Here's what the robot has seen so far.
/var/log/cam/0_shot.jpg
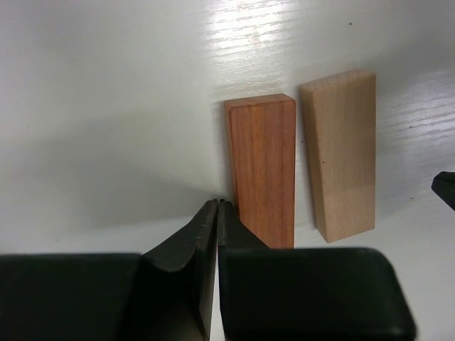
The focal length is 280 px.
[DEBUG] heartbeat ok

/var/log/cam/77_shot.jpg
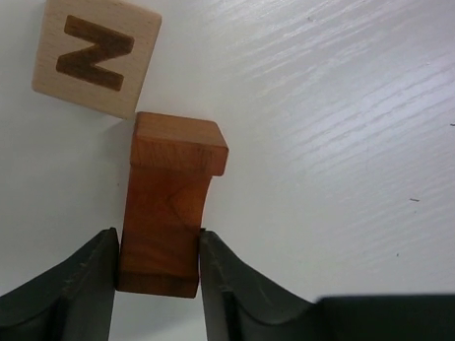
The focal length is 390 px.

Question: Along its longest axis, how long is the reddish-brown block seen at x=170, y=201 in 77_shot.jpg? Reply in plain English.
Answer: Based on the photo, the length of the reddish-brown block seen at x=170, y=201 in 77_shot.jpg is estimated at 65 millimeters.

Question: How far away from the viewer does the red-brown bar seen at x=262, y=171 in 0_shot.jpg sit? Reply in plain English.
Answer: From the lens, the red-brown bar seen at x=262, y=171 in 0_shot.jpg is about 131 millimeters away.

